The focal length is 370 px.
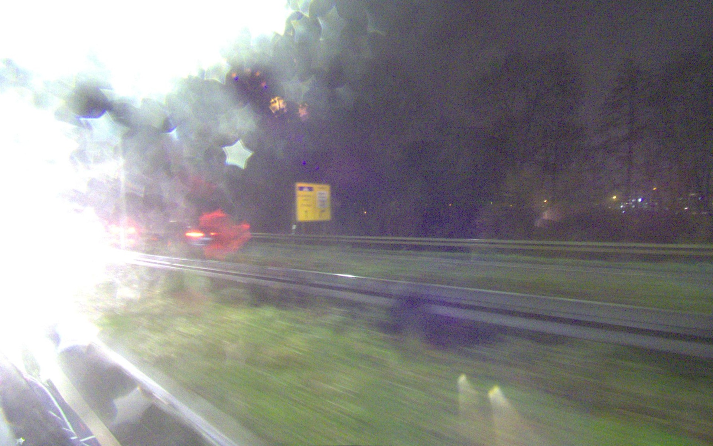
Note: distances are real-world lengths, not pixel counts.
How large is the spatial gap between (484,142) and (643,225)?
24052mm

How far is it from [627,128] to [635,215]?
63.5 ft

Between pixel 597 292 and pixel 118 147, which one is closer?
pixel 118 147

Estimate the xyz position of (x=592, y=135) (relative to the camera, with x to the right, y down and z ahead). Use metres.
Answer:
(21.25, -7.38, 32.54)

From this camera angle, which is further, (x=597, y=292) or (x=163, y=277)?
(x=597, y=292)

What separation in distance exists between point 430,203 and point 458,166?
6.20 meters

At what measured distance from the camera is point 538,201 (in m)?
17.6

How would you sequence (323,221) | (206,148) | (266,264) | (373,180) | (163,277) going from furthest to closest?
(206,148), (373,180), (323,221), (163,277), (266,264)

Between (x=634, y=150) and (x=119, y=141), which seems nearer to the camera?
(x=119, y=141)

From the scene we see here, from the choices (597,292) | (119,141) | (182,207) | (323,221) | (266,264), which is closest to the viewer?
(266,264)

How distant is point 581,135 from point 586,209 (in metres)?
24.2

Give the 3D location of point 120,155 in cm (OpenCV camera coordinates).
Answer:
(-605, -168, 971)

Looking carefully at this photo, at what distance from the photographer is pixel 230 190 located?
7144 centimetres

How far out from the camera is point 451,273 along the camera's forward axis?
10.3m

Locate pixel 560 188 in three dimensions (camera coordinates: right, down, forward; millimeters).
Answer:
(9197, -1412, 16246)

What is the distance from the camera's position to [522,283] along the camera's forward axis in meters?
8.53

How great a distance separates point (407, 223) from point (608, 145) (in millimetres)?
20921

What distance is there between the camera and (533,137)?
124 feet

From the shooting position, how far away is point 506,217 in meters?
18.8

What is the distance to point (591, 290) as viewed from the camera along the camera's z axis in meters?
11.8

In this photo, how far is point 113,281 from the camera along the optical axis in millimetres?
8252

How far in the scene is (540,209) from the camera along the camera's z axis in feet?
54.9

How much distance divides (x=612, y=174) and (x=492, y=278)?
98.5 ft
